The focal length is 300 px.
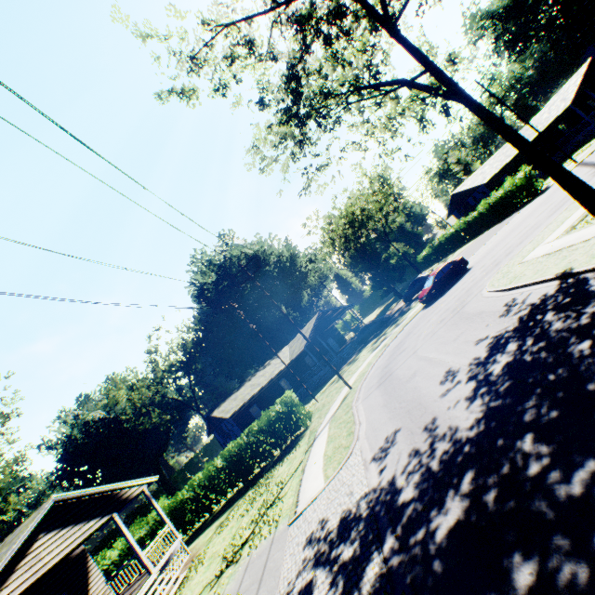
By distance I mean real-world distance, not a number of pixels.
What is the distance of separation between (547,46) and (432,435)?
114 m

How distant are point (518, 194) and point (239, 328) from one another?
4259 centimetres

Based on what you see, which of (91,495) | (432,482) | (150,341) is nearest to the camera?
(432,482)

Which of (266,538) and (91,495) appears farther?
(91,495)

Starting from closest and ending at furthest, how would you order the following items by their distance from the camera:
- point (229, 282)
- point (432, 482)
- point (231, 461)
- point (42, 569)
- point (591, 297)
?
point (432, 482)
point (591, 297)
point (42, 569)
point (231, 461)
point (229, 282)

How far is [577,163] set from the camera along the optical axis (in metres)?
26.0

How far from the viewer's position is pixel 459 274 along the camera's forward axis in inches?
997

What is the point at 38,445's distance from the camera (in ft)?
169

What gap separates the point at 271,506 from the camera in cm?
1309

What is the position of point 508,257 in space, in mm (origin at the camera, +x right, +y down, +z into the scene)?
(12508, -2347, 17672)

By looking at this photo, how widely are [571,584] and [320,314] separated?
35398 millimetres

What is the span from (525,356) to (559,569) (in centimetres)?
536

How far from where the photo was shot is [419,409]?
32.3ft

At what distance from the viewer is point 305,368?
39.4 metres

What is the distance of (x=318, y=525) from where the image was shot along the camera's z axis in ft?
27.9

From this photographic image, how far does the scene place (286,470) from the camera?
15.9 m

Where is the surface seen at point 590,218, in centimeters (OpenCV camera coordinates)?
(1242, -337, 1260)

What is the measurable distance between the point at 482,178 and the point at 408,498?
147 ft

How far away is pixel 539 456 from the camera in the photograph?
499cm

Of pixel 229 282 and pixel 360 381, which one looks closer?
pixel 360 381

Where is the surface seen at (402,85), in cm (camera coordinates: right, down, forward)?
(471, -956, 1339)

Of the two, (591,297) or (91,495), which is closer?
(591,297)

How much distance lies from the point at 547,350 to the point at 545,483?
12.8 feet
